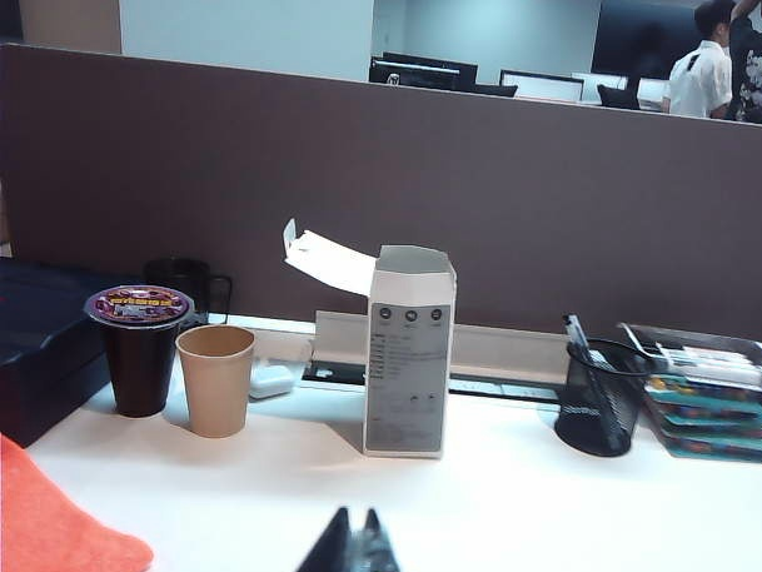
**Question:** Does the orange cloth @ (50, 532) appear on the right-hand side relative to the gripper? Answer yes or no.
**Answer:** No

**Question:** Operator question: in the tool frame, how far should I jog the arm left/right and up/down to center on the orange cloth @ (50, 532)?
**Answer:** Left: 10.1 inches / down: 10.6 inches

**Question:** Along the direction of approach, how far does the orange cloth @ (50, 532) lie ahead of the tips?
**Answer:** 8.4 inches

